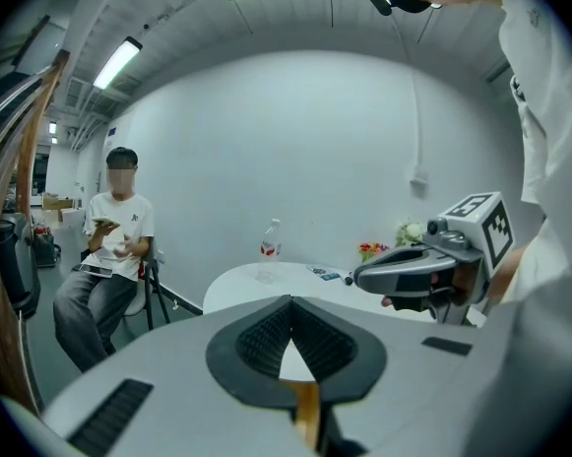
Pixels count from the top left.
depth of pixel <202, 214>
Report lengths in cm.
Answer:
94.9cm
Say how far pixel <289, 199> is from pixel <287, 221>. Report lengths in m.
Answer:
0.119m
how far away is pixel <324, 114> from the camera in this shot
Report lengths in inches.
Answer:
27.4in
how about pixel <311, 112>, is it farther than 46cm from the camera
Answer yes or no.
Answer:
yes
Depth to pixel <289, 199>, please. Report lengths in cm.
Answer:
79.5cm
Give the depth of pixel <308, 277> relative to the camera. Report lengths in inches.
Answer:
24.6in
